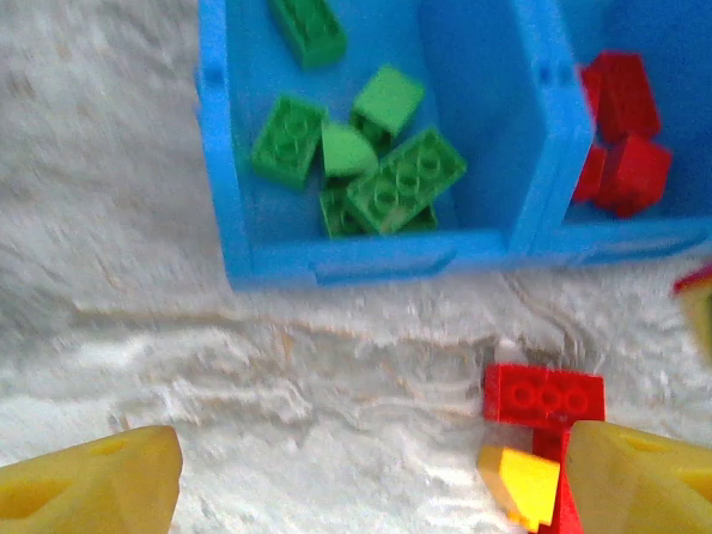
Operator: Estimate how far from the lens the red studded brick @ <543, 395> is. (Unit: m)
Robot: ~0.257m
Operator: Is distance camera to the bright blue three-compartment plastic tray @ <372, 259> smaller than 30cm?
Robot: yes
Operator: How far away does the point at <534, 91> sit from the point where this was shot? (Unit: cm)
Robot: ~20.7cm
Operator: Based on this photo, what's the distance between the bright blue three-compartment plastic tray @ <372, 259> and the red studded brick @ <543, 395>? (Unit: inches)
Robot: ~4.9in
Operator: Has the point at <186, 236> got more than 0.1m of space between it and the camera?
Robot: yes
